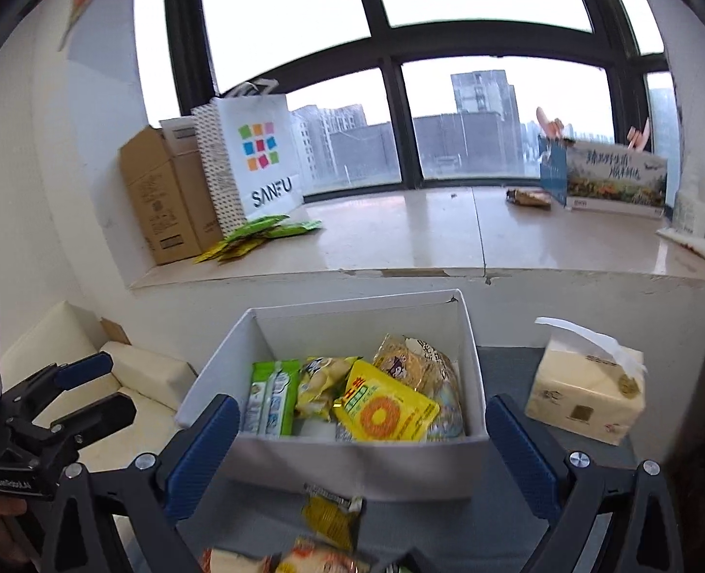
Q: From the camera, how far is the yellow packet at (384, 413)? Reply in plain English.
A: Along the camera's viewing axis, the yellow packet at (384, 413) is 28.8 centimeters out.
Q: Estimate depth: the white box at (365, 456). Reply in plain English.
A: The distance from the camera to the white box at (365, 456) is 19.6 centimeters.
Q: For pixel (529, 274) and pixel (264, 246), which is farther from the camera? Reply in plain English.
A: Out of pixel (529, 274) and pixel (264, 246), the one further from the camera is pixel (264, 246).
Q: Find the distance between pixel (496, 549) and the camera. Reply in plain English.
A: Along the camera's viewing axis, pixel (496, 549) is 16.4 centimeters out.
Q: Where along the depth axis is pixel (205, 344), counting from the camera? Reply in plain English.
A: In this image, the depth of pixel (205, 344) is roughly 66.5 centimeters.
